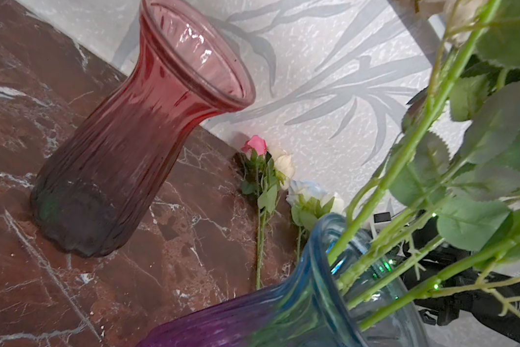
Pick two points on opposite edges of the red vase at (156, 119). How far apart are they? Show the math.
Actual span ~ 22.4 cm
Edges: (78, 254), (211, 25)
Apparent span = sqrt((211 - 78)**2 + (254 - 25)**2) = 265 px
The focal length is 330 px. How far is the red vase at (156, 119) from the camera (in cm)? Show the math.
Depth = focal length * actual span / apparent span = 330 * 22.4 / 265 = 27.9 cm
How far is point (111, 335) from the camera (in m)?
0.31
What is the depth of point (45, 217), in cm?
29.4
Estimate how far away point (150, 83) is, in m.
0.22
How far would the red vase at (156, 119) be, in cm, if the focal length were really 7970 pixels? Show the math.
Depth = focal length * actual span / apparent span = 7970 * 22.4 / 265 = 673.7 cm
